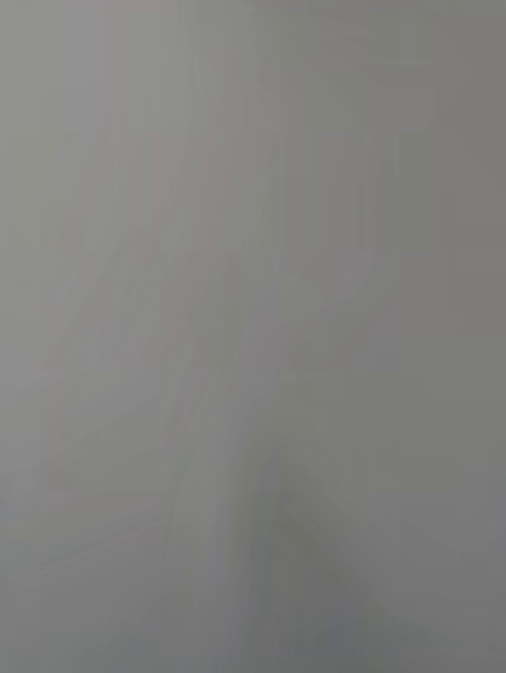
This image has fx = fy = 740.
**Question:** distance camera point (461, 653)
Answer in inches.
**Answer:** 6.1

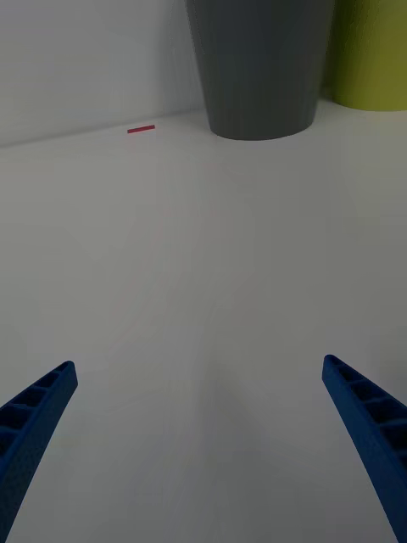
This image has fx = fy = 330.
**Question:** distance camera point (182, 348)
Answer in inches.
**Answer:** 8.0

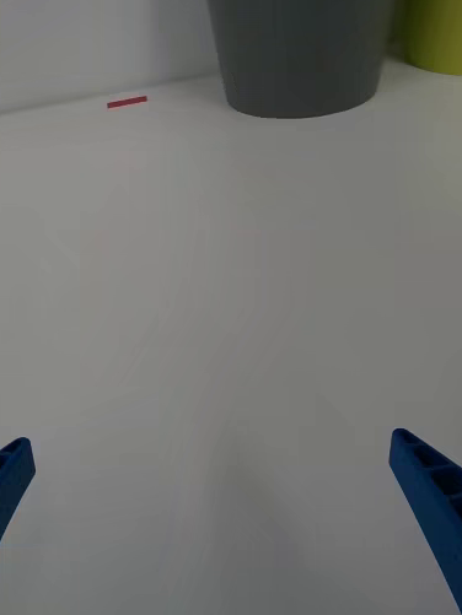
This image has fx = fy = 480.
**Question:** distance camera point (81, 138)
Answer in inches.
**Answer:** 18.9

